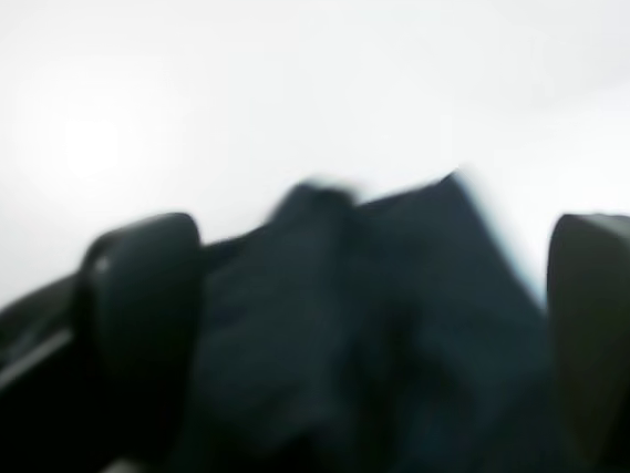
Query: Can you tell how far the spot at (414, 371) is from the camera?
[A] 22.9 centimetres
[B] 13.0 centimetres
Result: A
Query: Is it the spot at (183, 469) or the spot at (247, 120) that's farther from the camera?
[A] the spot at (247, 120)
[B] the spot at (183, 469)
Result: A
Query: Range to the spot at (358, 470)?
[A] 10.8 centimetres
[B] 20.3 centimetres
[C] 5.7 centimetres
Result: B
